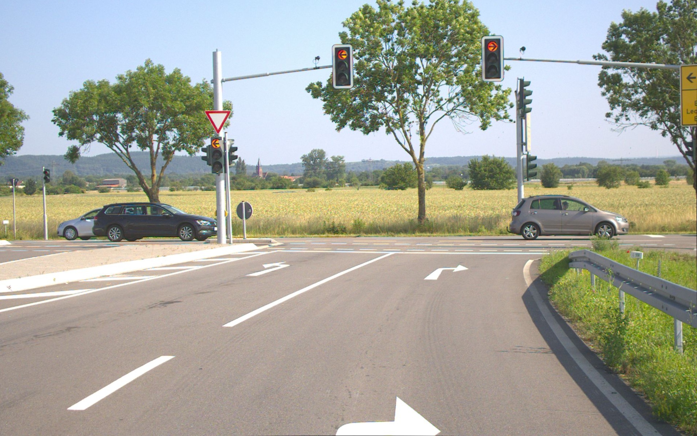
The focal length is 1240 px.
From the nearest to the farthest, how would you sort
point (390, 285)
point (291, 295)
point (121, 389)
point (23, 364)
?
1. point (121, 389)
2. point (23, 364)
3. point (291, 295)
4. point (390, 285)

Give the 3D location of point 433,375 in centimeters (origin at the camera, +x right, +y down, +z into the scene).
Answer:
(76, 141, 1091)

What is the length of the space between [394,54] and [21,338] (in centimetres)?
4906

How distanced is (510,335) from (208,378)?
4.81m

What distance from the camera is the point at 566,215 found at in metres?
43.5

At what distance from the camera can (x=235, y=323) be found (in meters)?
15.3

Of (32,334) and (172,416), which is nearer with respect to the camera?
(172,416)

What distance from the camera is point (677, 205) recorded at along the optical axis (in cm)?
7461

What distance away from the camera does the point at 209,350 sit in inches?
490

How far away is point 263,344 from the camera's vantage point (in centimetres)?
1296

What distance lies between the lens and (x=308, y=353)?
12.3 m

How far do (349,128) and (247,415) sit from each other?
57605 millimetres

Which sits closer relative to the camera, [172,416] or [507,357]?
[172,416]

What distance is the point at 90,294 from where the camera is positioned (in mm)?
19819

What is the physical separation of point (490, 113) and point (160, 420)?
57.7 meters

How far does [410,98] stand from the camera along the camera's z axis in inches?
2481

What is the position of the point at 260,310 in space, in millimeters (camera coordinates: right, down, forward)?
(-1182, 1328, 17134)

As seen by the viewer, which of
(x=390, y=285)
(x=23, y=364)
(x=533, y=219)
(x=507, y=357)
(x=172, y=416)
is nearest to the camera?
(x=172, y=416)

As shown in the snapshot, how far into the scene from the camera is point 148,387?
996 cm

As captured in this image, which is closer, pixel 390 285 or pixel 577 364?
pixel 577 364

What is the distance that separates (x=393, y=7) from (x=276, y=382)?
2127 inches

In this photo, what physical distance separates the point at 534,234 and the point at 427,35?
18.7m

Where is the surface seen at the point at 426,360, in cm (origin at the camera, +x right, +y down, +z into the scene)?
(76, 139, 1183)
